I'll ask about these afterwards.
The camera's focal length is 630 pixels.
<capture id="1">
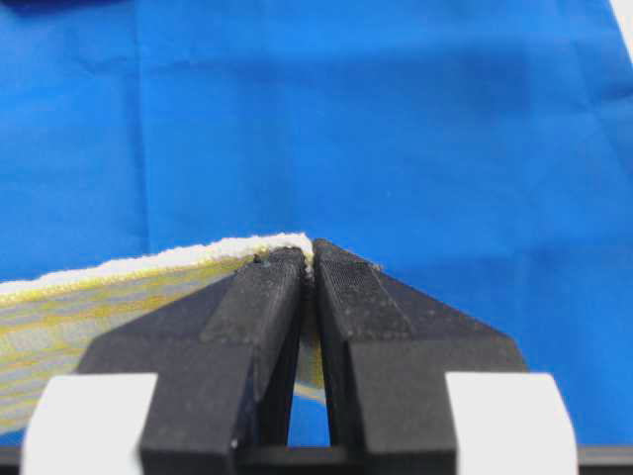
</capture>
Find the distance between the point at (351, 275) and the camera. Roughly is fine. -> Maybe 117 mm.
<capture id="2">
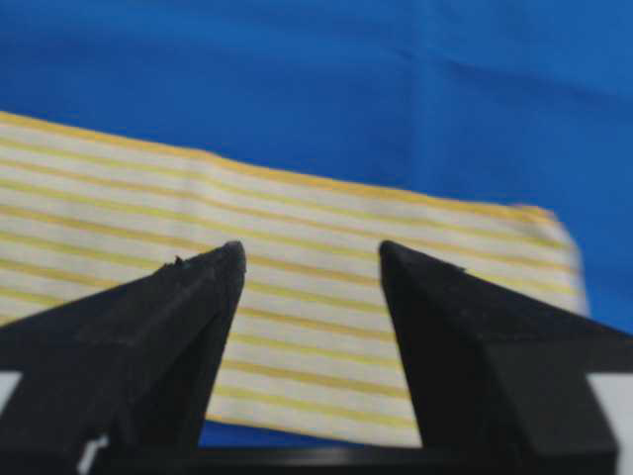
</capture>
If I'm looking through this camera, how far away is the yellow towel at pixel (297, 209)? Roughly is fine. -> Approximately 325 mm.
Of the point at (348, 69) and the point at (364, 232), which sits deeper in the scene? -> Looks like the point at (348, 69).
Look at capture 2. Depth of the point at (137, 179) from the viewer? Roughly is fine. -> The point at (137, 179) sits about 321 mm away.
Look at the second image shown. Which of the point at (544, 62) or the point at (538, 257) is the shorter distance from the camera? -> That would be the point at (538, 257).
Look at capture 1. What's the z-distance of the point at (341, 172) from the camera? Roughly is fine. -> Close to 341 mm.
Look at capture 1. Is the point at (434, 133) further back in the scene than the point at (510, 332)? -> Yes
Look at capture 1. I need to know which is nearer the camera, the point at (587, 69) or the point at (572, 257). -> That would be the point at (572, 257).
